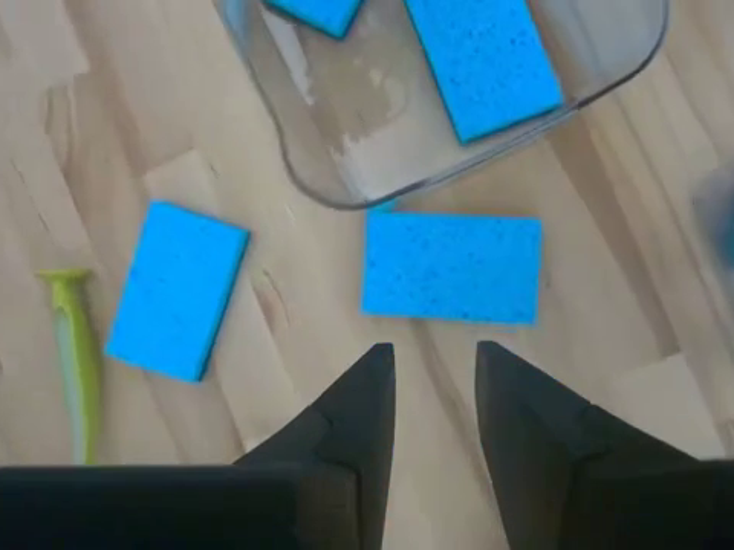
- A stop to keep the blue sponge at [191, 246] from being shoved away by the gripper should go on which side of the blue sponge, left or right, in the camera's view? Answer in JSON.
- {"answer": "left"}
- If the image gets a direction arrow showing which way the gripper must move to reach the blue sponge, does it point right or left? Answer in JSON.
- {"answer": "left"}
